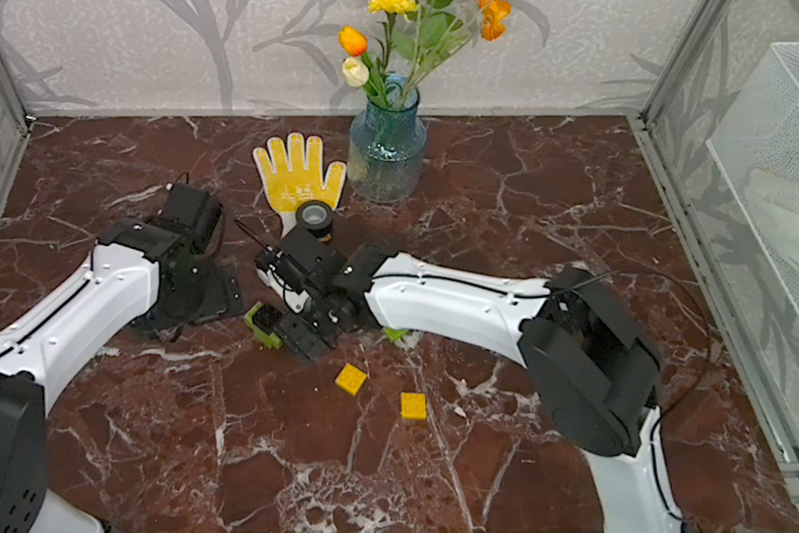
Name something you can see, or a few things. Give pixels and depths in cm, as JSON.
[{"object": "blue glass vase", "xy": [385, 143], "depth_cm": 104.0}, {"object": "artificial flower bouquet", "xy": [415, 41], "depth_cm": 96.8}]
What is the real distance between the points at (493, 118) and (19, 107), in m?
0.883
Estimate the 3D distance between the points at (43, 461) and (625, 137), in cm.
109.9
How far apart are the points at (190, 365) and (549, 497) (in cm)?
49.3
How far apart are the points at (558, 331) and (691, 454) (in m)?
0.501
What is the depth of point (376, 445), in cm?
85.8
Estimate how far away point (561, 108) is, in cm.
128.2
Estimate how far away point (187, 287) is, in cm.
72.0
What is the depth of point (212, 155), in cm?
117.9
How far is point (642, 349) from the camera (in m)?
0.546
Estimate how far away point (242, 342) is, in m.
0.951
